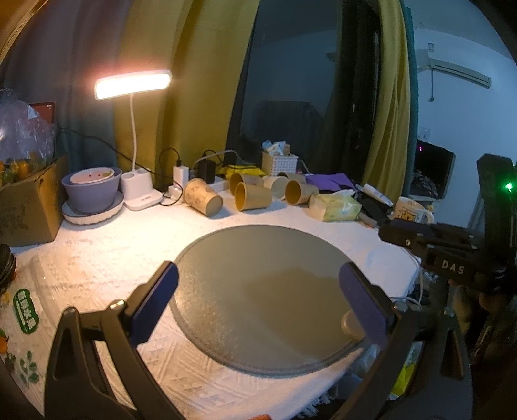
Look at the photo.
**Let me know whether the brown paper cup near (200, 196) exceeds 10 cm in width.**
no

**Could you estimate how far the white mug near (410, 210) is from the camera? Measure in centimetres.**
It's about 44.8 cm away.

**In this picture, how far from the camera is the brown paper cup near (200, 196)? Measure in centimetres.**
The camera is 43.6 cm from the brown paper cup near (200, 196).

